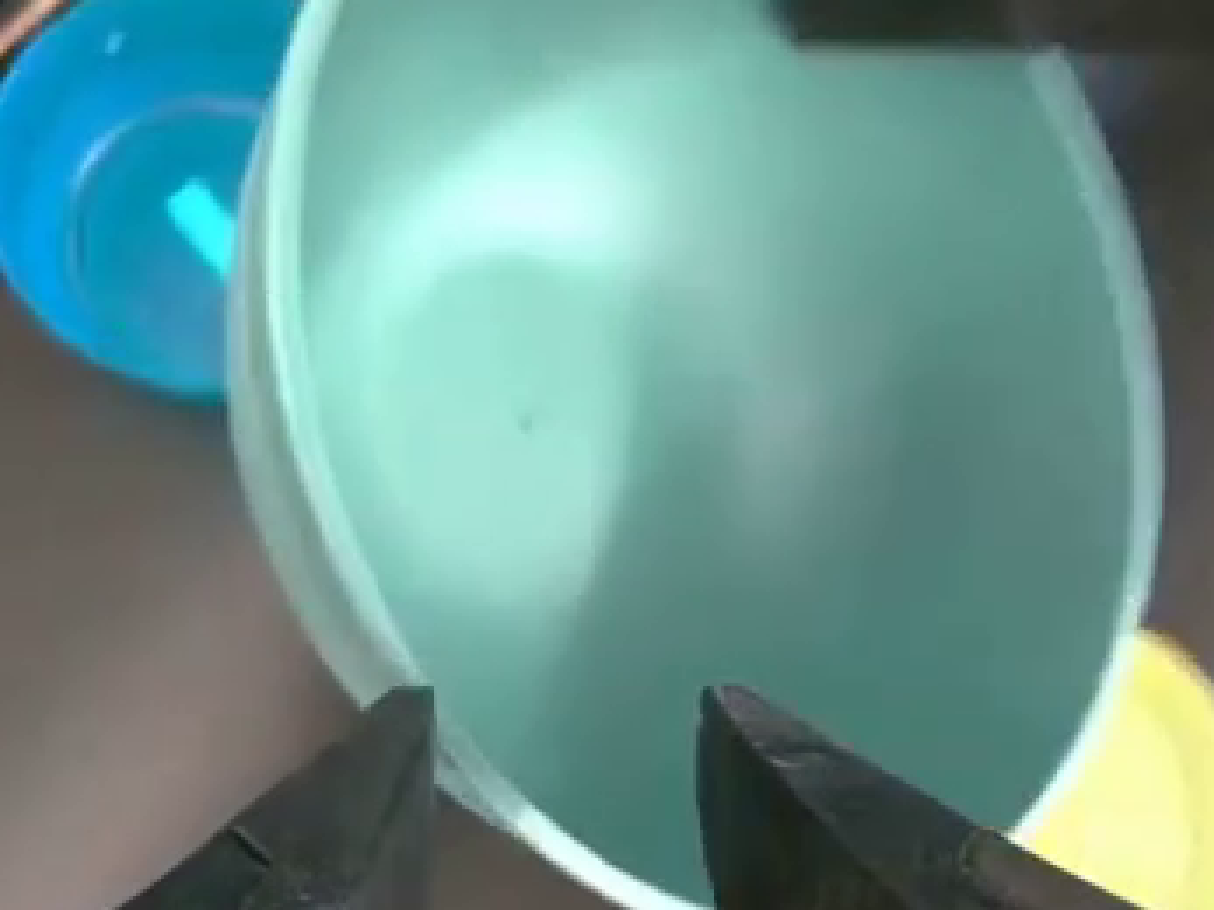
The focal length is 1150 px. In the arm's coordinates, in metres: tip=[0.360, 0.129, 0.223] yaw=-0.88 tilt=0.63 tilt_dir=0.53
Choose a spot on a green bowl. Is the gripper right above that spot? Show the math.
Green bowl: pixel (694, 369)
Going straight down, the gripper lands at: (510, 793)
Error right in the picture ≈ 0.035 m
Error up in the picture ≈ 0.076 m
Picture right, in the arm's axes = (cos(yaw), sin(yaw)) = (cos(-0.88), sin(-0.88)) = (0.637, -0.771)
Picture up, in the arm's axes = (-sin(yaw), cos(yaw)) = (0.771, 0.637)
Move = error right * picture right + error up * picture up = 0.035 * (0.637, -0.771) + 0.076 * (0.771, 0.637) = (0.081, 0.021) m
Goal = tip + move = (0.360, 0.129) + (0.081, 0.021) = (0.441, 0.150) m
Length of the move = sqrt(0.081^2 + 0.021^2) = 0.084 m
Lined up (within 0.02 m)? 0.084 >= 0.02, so no
